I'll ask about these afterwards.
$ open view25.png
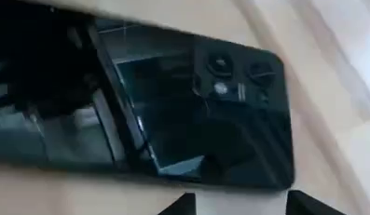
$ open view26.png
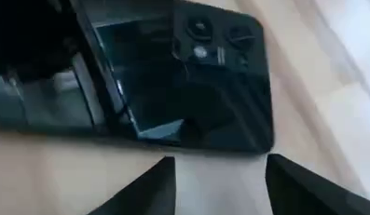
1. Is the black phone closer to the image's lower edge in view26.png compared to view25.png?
no
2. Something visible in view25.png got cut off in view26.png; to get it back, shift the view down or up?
up
